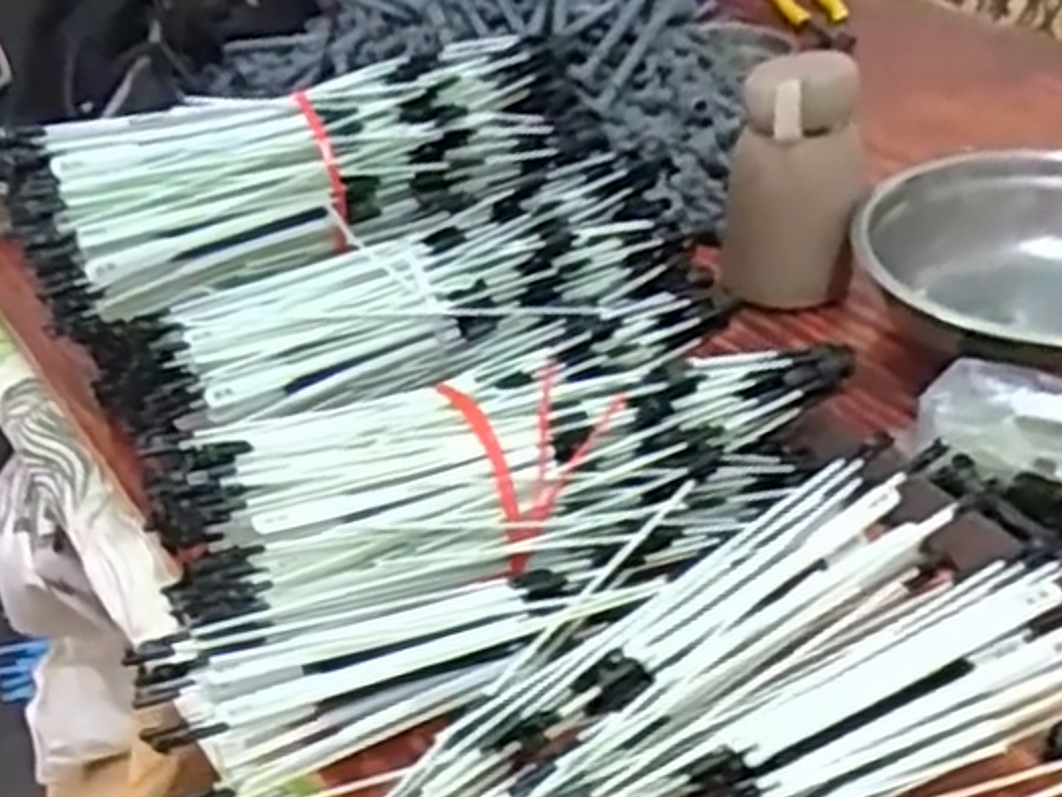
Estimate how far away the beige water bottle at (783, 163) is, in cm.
79.0
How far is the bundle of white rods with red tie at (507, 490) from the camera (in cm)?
62.3
